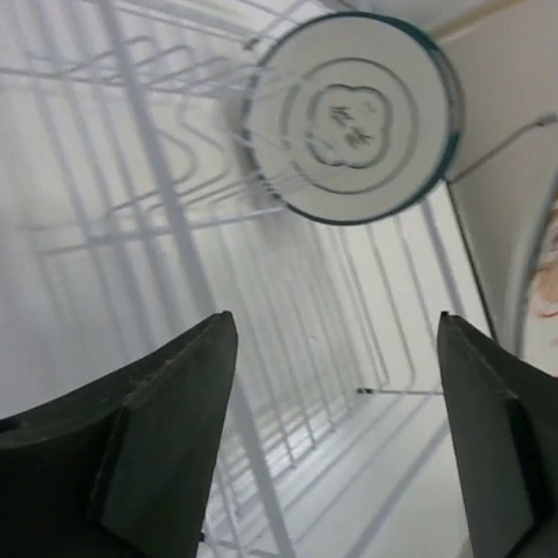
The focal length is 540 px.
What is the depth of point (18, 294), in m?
0.284
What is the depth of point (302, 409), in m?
0.442
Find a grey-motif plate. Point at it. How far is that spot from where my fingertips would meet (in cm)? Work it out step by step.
Where the fingertips would meet: at (333, 325), depth ≈ 14.9 cm
Grey-motif plate: at (354, 101), depth ≈ 45.8 cm
Ahead = object depth − fingertip depth = 45.8 − 14.9 = 30.9 cm
Right of the fingertips ≈ 0.4 cm
Down from the fingertips ≈ -15.3 cm
Total distance = √(ahead² + right² + down²) = √(30.9² + 0.4² + (-15.3)²) = 34.5 cm
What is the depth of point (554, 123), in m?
1.030
